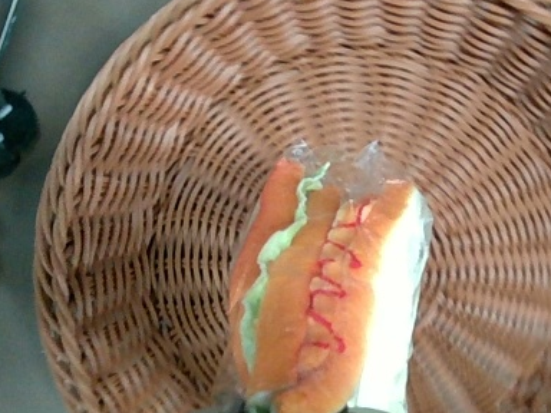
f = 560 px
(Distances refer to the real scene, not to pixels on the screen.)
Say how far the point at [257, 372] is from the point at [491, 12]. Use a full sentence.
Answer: Between the point at [257, 372] and the point at [491, 12], the distance is 188 mm.
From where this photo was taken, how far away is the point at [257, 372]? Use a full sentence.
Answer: The camera's distance to the point at [257, 372] comes out to 129 mm.
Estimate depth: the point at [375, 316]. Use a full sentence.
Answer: The z-distance from the camera to the point at [375, 316] is 141 mm.
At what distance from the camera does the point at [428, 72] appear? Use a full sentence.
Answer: Along the camera's viewing axis, the point at [428, 72] is 268 mm out.
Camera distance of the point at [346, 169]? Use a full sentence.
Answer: The camera is separated from the point at [346, 169] by 200 mm.
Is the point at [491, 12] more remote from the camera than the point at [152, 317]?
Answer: Nope
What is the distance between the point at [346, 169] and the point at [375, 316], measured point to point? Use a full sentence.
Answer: The straight-line distance between the point at [346, 169] and the point at [375, 316] is 72 mm.
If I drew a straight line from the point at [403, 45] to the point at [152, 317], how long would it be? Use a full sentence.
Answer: The estimated distance from the point at [152, 317] to the point at [403, 45] is 185 mm.
